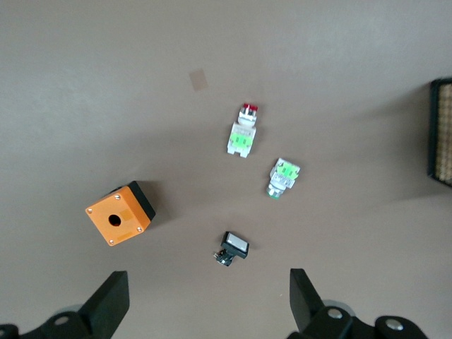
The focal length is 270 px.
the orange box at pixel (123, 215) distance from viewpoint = 44.1 centimeters
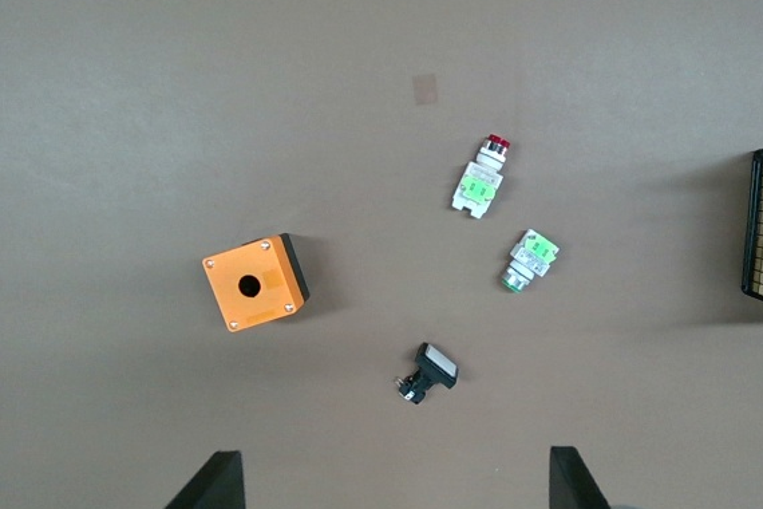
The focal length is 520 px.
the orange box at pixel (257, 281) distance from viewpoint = 51.4 centimeters
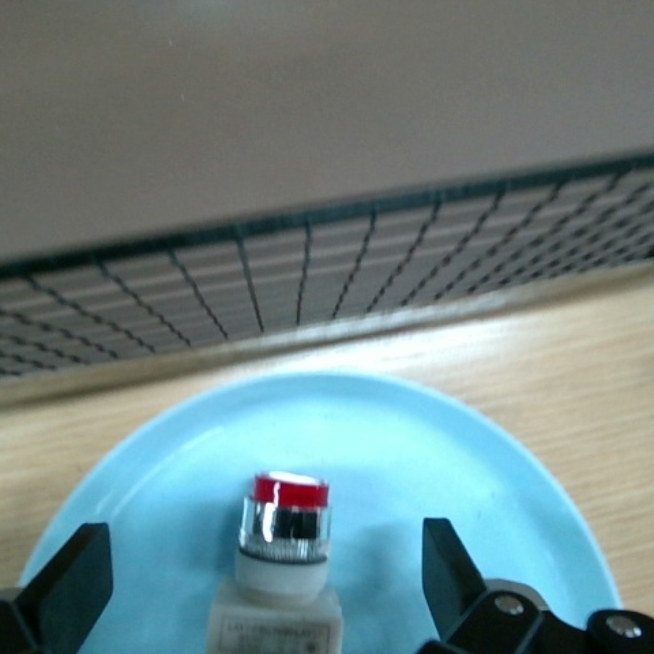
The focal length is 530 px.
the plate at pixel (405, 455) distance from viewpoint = 18.3 centimeters
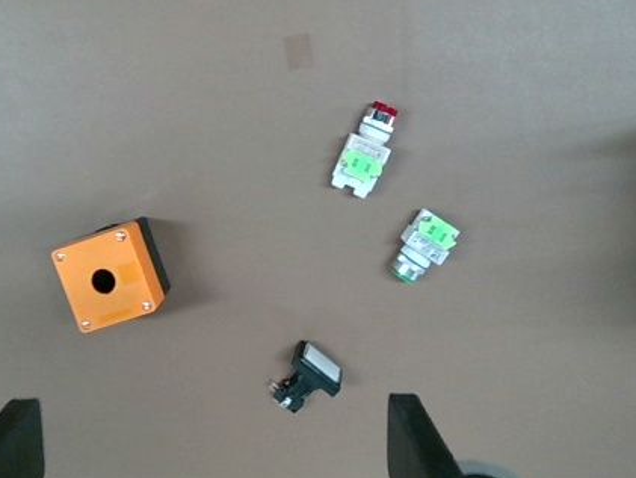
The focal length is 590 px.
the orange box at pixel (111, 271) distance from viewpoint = 49.9 centimeters
